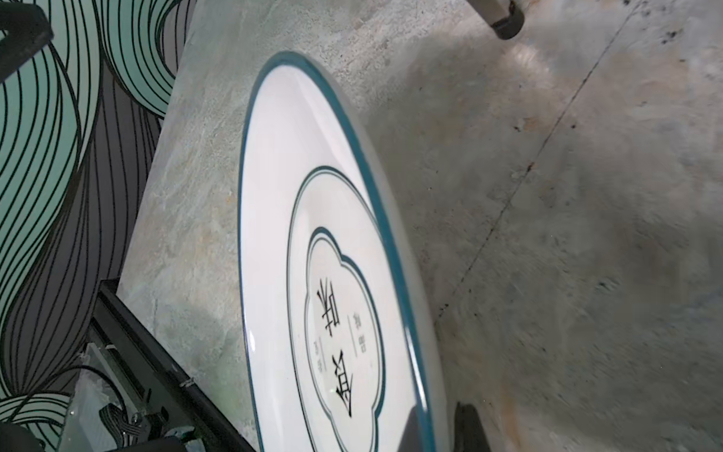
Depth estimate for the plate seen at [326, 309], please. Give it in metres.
approximately 0.179 meters
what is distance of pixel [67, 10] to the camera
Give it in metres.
approximately 0.478 meters
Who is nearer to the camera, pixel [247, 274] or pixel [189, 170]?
pixel [247, 274]
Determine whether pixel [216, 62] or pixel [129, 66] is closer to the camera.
pixel [216, 62]
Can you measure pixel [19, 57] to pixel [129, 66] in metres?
approximately 0.350 meters
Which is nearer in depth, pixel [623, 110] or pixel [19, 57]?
pixel [623, 110]
